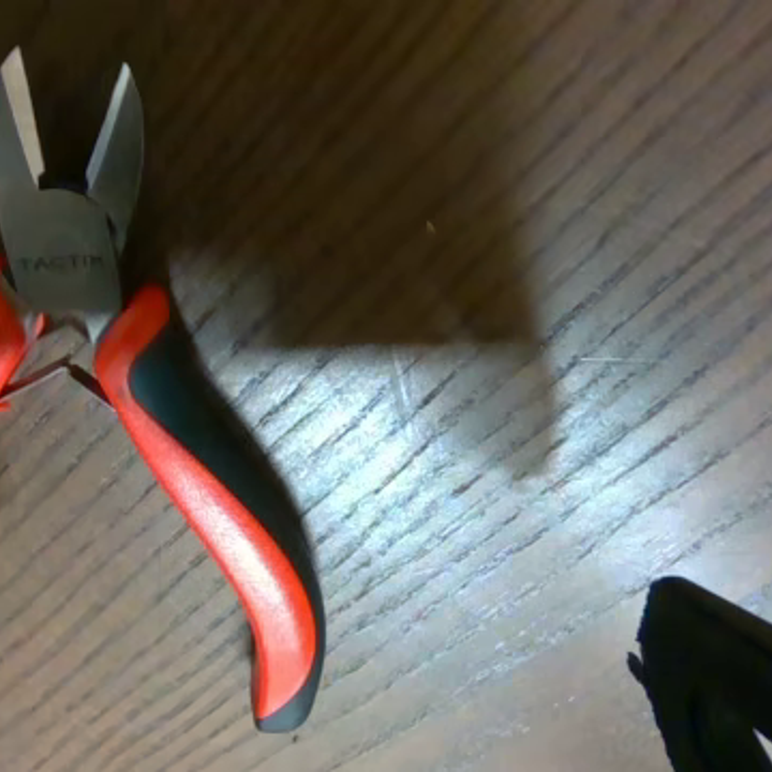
Q: What is the forward (approach-axis) distance from the jaw tips to the red-and-black cutting pliers at (65, 221)?
A: 0.9 centimeters
Q: Relative to the claw's center line in the wrist camera, how far up or down is the red-and-black cutting pliers at (65, 221)?
a. up by 5.5 centimeters
b. down by 5.5 centimeters
A: a
Q: how much left or right till im lined up with the red-and-black cutting pliers at (65, 221)
a. right by 2.7 centimeters
b. left by 2.7 centimeters
A: b
